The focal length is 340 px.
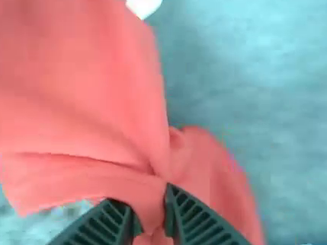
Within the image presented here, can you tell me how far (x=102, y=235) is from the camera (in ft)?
0.331

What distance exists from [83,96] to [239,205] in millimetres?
105

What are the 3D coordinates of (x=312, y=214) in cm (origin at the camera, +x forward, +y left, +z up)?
(25.2, -11.2, -6.9)

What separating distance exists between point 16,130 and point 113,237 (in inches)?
3.15

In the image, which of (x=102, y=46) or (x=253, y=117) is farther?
(x=253, y=117)

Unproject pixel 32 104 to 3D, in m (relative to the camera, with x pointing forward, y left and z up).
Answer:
(0.160, 0.059, 0.008)

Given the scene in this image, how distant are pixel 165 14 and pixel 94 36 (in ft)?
0.259

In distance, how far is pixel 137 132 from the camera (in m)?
0.156

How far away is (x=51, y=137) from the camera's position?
15.4 centimetres

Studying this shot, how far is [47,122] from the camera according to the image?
15.6cm

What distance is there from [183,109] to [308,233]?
13.5 centimetres

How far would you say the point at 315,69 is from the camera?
9.58 inches

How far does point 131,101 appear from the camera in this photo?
6.25 inches

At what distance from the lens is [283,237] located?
0.823ft

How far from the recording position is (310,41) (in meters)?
0.241

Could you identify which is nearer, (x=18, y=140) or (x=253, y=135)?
(x=18, y=140)

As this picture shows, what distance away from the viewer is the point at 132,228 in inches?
4.63

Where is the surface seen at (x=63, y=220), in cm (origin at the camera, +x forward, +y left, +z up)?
(23.7, 6.8, -6.7)

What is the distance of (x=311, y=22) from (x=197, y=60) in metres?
0.085

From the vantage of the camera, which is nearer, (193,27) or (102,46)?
(102,46)

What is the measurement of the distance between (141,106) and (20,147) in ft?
0.182
